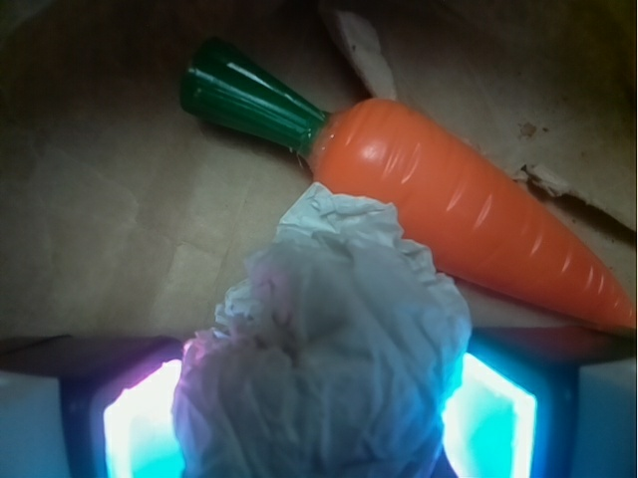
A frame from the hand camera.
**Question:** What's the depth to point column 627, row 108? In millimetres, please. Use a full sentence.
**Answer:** Point column 627, row 108 lies at roughly 92 millimetres from the camera.

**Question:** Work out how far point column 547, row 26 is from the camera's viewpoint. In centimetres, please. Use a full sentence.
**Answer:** The z-distance from the camera to point column 547, row 26 is 9.6 centimetres.

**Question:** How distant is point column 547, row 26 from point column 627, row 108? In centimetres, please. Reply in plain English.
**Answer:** Straight-line distance, point column 627, row 108 to point column 547, row 26: 3.7 centimetres.

